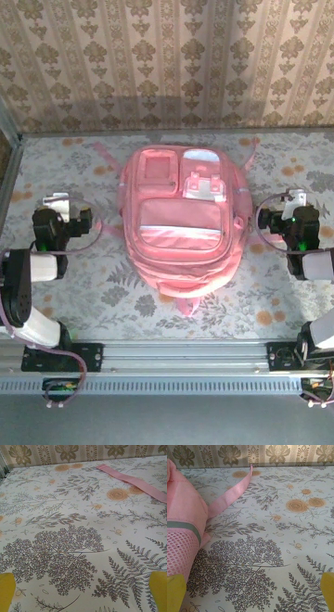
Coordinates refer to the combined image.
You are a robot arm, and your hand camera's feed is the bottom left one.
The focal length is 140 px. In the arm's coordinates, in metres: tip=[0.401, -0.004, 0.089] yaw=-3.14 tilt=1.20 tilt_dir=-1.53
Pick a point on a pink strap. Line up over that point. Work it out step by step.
Pink strap: pixel (147, 488)
Spot straight below the gripper: (87, 605)
Offset right in the image ~ 0.128 m
Offset up in the image ~ 0.202 m
Image right, in the arm's axes = (cos(yaw), sin(yaw)) = (cos(-3.14), sin(-3.14)) = (-1.000, -0.002)
Image up, in the arm's axes = (-sin(yaw), cos(yaw)) = (0.002, -1.000)
Move = offset right * image right + offset up * image up = 0.128 * (-1.000, -0.002) + 0.202 * (0.002, -1.000) = (-0.128, -0.202) m
Goal = tip + move = (0.401, -0.004) + (-0.128, -0.202) = (0.273, -0.206) m
Length of the move = sqrt((-0.128)**2 + (-0.202)**2) = 0.239 m
Lined up before the move (within 0.02 m)? 0.239 >= 0.02, so no
